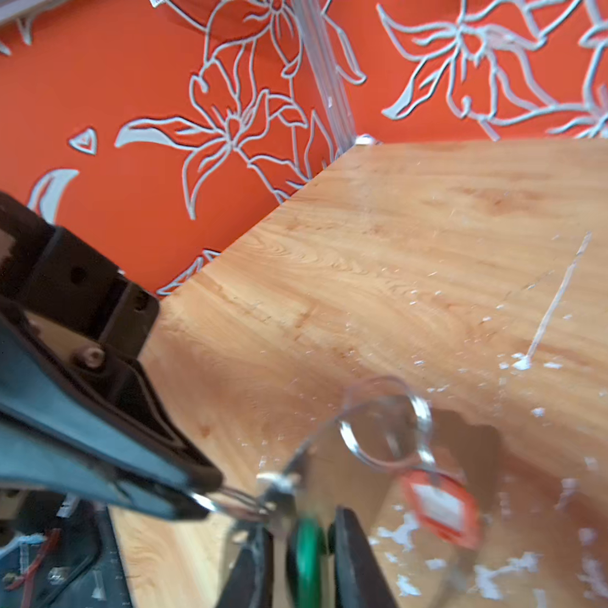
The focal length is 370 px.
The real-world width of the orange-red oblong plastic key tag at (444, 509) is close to 0.037 m.
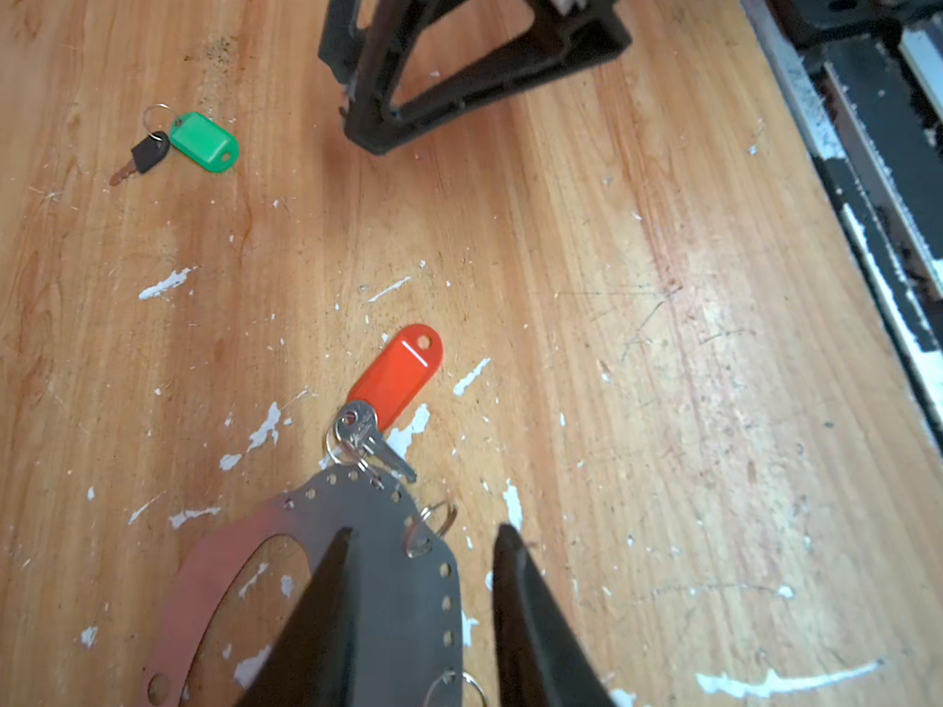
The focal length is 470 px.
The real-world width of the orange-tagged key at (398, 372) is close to 0.022 m.
